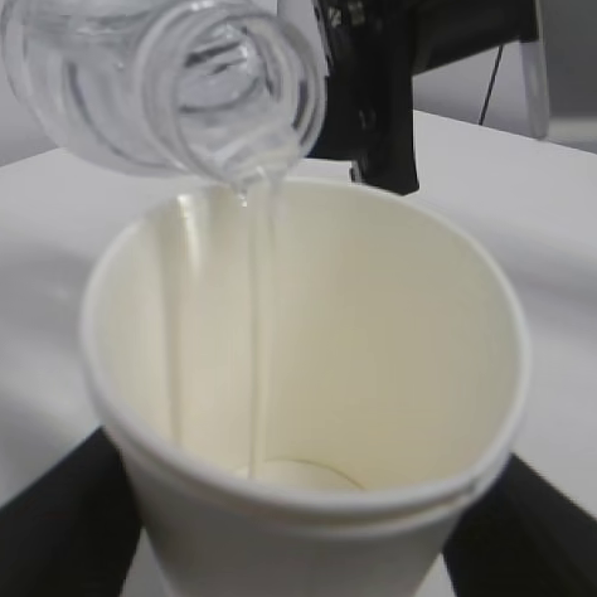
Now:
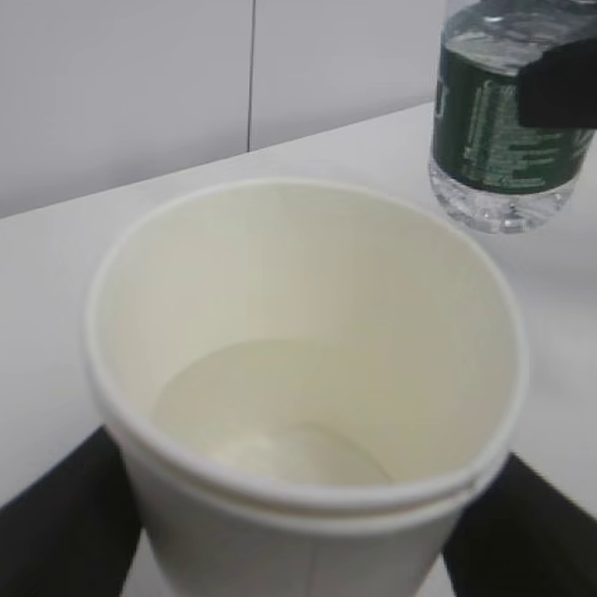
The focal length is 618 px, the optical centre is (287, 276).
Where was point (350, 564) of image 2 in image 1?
moved
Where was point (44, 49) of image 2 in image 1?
out of view
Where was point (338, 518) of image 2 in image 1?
moved
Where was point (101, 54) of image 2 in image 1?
out of view
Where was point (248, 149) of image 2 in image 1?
out of view
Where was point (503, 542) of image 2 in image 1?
on the gripper
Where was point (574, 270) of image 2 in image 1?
hidden
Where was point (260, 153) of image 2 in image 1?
out of view
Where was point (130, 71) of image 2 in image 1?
out of view
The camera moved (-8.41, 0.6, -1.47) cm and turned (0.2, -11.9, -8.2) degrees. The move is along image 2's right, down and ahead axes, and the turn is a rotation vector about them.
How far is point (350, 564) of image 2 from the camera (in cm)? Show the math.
Match in image 1: it moved, so can't triangulate
Depth: about 7.8 cm
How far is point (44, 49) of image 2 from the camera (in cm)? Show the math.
Match in image 1: out of view, so can't triangulate
Depth: about 33.6 cm
